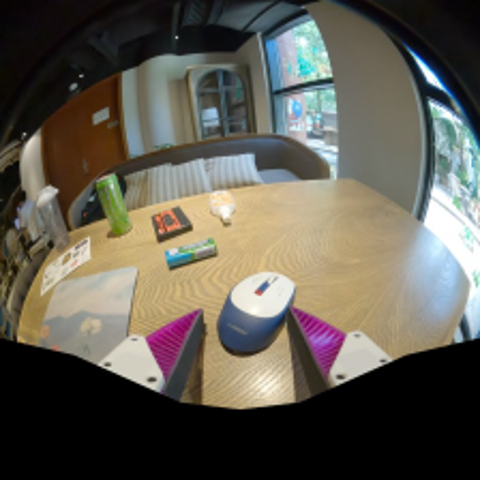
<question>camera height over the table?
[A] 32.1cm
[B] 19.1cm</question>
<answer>B</answer>
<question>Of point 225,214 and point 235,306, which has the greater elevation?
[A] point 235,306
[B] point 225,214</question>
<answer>A</answer>
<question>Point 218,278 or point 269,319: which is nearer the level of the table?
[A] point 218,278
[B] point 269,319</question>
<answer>A</answer>
